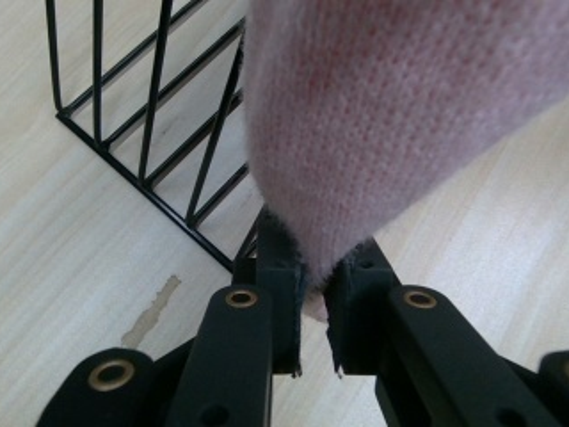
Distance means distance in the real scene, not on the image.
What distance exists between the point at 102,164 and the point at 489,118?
0.192 metres

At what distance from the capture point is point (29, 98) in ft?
0.698

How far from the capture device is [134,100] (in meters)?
0.217

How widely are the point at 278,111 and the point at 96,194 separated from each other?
0.518ft

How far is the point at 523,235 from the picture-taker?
0.206 m

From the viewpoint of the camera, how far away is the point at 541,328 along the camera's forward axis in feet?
0.632

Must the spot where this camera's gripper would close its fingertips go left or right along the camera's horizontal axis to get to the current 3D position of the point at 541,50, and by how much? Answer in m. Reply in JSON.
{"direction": "right", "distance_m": 0.030}

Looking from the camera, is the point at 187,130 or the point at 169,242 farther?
the point at 187,130

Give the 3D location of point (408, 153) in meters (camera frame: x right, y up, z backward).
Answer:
(0.022, 0.010, -0.068)

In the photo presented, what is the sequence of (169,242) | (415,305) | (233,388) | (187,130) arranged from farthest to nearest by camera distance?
1. (187,130)
2. (169,242)
3. (415,305)
4. (233,388)

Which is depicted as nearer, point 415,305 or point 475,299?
point 415,305

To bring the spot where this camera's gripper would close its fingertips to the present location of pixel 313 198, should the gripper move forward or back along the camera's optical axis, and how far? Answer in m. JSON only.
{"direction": "back", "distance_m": 0.034}

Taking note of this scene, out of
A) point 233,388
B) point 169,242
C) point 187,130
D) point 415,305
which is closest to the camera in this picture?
point 233,388

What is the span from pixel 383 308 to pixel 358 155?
3.1 cm

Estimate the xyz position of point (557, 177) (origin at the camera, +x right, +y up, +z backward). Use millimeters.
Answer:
(151, 20, -217)

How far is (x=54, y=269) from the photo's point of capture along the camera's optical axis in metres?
0.185

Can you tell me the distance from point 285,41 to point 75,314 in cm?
16.9

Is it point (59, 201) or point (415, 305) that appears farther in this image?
point (59, 201)

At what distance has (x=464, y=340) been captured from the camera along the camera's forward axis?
62 mm

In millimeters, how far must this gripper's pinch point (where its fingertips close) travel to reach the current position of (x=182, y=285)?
96

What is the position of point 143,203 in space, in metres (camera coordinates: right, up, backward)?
(-0.073, 0.005, -0.197)

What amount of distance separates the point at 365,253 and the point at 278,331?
26 millimetres

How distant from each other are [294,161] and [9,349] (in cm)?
17.7

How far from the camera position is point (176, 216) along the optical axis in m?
0.194

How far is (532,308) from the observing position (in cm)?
19.5

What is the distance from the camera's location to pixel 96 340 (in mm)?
176

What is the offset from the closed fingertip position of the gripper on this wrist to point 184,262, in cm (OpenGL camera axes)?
(-5.6, -1.7, -7.6)
